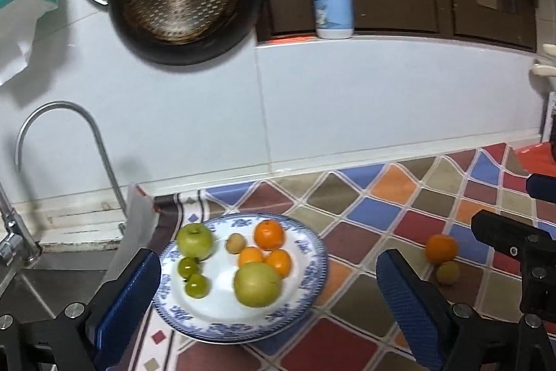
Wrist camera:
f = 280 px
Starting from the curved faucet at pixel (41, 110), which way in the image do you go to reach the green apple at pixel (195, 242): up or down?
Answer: Down
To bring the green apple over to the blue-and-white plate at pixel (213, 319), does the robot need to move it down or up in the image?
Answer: Down
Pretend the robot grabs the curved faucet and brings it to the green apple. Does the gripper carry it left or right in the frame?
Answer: Right
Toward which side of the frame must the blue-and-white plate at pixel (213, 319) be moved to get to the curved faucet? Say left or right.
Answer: Left
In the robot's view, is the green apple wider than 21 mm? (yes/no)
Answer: Yes
